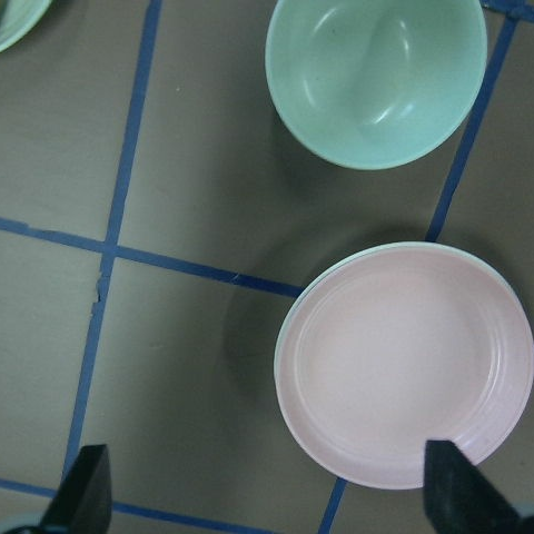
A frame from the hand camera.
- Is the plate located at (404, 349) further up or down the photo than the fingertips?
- Up
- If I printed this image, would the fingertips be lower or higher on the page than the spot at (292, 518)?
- Higher
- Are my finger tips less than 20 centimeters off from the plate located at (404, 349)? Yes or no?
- No
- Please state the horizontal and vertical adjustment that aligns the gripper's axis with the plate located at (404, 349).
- Right by 13.4 centimeters / down by 3.9 centimeters
